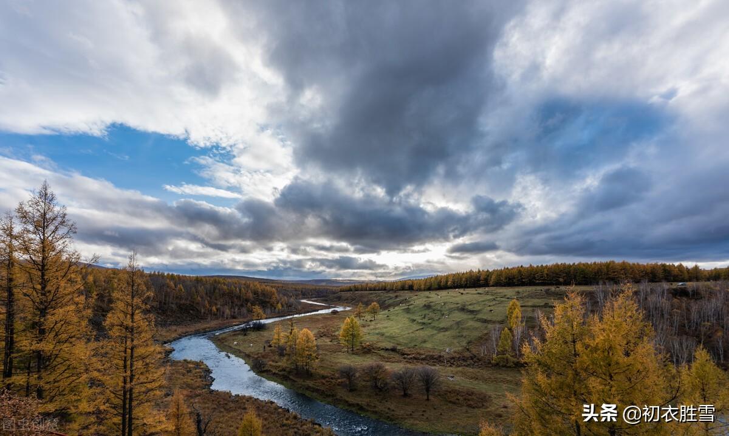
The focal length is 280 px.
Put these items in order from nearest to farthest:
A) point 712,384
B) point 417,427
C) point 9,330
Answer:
1. point 9,330
2. point 712,384
3. point 417,427

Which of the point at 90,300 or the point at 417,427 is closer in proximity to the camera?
the point at 90,300

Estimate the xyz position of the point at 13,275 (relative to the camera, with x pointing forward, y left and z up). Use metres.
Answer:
(17.25, 21.92, -3.57)

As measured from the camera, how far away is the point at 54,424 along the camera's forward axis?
1352 centimetres

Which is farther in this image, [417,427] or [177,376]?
[177,376]

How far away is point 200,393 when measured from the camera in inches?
1918

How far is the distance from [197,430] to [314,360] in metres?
33.4

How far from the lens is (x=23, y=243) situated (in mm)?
17359

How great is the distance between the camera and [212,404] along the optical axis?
44.6 metres

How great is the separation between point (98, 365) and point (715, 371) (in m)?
51.9

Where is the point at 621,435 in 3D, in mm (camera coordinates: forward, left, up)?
(13031, -12144, -10266)

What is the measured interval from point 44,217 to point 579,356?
3338 cm

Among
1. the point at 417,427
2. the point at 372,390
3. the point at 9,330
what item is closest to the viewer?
the point at 9,330

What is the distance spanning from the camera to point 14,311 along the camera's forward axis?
17344 millimetres

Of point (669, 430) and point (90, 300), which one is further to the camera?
point (90, 300)

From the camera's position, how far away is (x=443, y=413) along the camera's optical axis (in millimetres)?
43406

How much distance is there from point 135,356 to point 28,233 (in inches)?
455

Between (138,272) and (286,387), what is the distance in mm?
44161

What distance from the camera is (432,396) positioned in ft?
159

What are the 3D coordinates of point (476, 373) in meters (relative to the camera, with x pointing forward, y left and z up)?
(60.22, -24.45, -33.79)

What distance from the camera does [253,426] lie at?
1019 inches

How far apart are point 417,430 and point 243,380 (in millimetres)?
38748

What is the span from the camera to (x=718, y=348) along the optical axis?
206 feet
